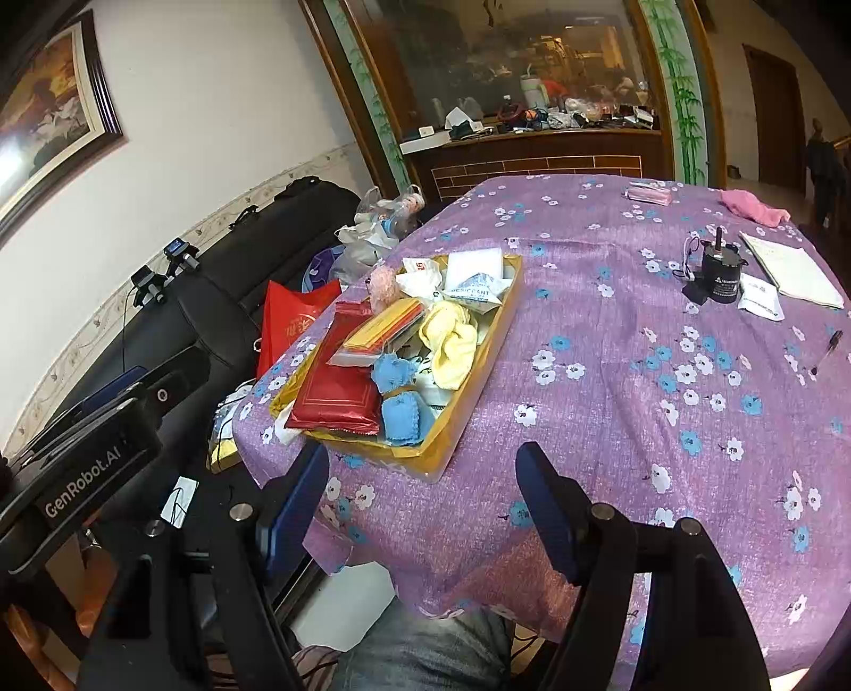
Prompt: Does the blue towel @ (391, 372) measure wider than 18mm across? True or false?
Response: true

